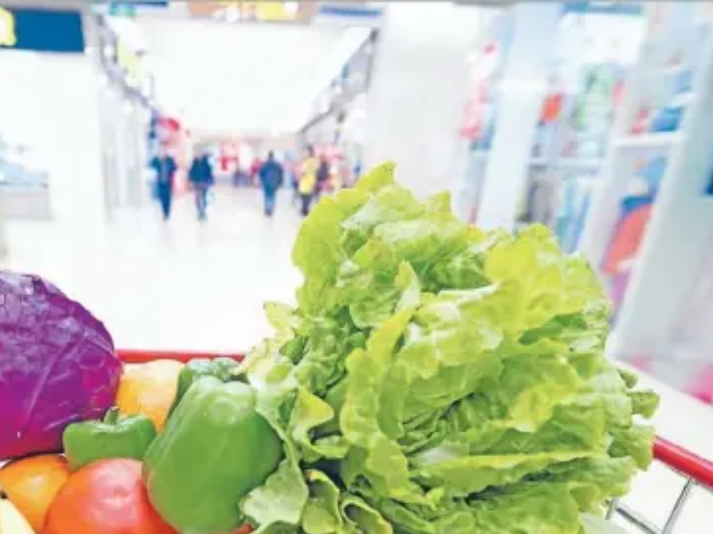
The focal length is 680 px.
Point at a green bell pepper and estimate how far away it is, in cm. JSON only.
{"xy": [211, 458], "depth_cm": 35.6}
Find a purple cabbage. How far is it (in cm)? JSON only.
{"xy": [4, 362], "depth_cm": 44.0}
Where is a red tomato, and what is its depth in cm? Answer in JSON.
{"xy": [110, 533], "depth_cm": 37.3}
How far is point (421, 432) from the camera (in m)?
0.352
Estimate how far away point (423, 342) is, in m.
0.319
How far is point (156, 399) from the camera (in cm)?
49.0
